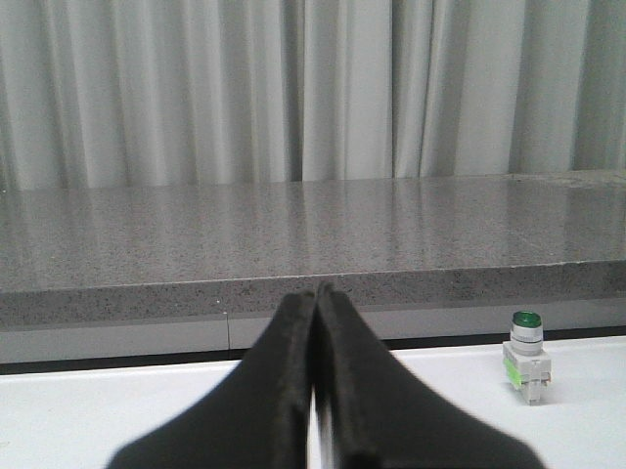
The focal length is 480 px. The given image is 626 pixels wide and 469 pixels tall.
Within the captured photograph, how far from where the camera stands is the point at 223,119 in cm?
109.9

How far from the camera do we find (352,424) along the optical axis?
65 mm

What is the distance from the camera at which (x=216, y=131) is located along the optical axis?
111.1 cm

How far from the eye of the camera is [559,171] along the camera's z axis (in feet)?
3.895

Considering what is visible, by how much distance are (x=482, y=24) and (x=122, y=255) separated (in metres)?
0.962

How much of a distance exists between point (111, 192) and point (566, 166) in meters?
1.081

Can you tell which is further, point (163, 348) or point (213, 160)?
point (213, 160)

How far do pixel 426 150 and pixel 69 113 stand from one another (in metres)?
0.834

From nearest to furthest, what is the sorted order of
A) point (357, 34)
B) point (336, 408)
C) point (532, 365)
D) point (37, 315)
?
point (336, 408), point (532, 365), point (37, 315), point (357, 34)

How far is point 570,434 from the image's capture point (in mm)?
405

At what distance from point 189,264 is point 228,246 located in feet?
0.251

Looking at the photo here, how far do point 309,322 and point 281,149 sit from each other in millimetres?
1039

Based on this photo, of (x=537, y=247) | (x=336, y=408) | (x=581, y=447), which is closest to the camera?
(x=336, y=408)

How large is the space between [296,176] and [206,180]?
0.217 metres

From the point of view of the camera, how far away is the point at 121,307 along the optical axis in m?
0.512

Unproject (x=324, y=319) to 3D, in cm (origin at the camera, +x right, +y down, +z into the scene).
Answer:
(0.2, 2.4, 10.6)

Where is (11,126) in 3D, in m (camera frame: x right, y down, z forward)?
(-0.669, -0.191, 1.069)

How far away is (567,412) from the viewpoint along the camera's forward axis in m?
0.433

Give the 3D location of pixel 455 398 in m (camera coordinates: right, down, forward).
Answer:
(0.135, 0.177, 0.460)

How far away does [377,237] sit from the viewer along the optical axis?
0.655 metres

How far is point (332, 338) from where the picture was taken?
0.095m

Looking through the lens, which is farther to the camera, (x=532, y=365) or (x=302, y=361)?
(x=532, y=365)

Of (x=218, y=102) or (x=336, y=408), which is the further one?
(x=218, y=102)
